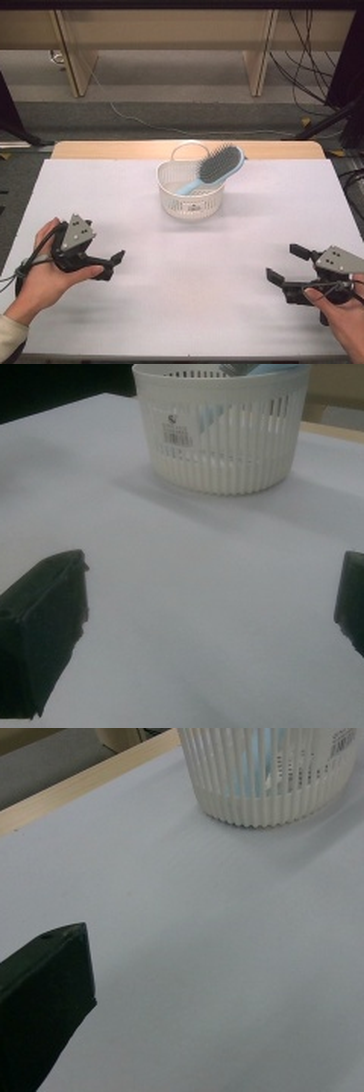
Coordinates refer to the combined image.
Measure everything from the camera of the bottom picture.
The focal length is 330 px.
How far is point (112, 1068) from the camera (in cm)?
16.8
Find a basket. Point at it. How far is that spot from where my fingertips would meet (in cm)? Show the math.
Where the fingertips would meet: pixel (252, 932), depth ~ 11.4 cm
Basket: pixel (267, 774), depth ~ 23.0 cm
Ahead = object depth - fingertip depth = 23.0 - 11.4 = 11.6 cm
Right of the fingertips ~ 2.1 cm
Down from the fingertips ~ -10.3 cm
Straight-line distance = sqrt(ahead**2 + right**2 + down**2) = sqrt(11.6**2 + 2.1**2 + (-10.3)**2) = 15.7 cm
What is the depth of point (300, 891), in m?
0.23
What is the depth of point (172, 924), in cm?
22.1
